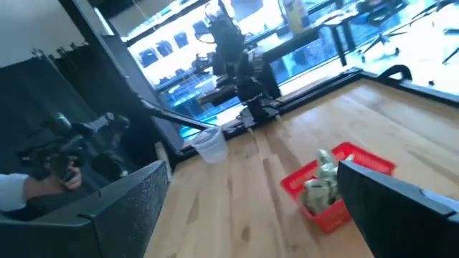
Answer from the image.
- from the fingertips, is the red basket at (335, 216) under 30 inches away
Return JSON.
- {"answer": true}
